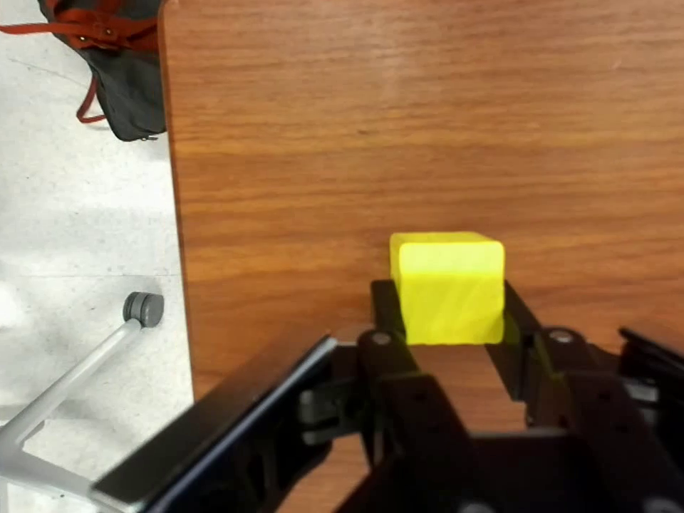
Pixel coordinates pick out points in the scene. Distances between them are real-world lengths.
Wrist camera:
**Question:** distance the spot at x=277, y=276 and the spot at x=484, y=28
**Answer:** approximately 11.7 centimetres

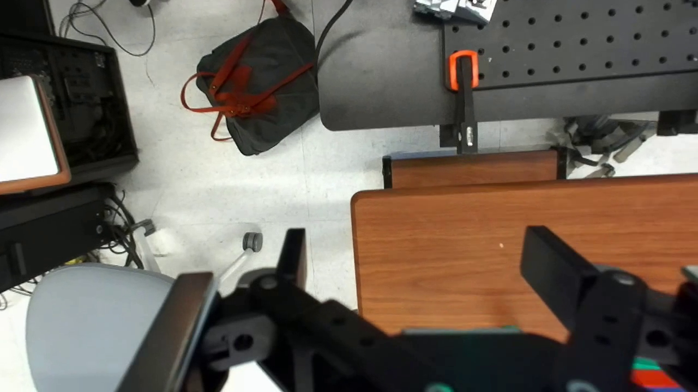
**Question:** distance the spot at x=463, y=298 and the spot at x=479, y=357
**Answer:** approximately 48.9 centimetres

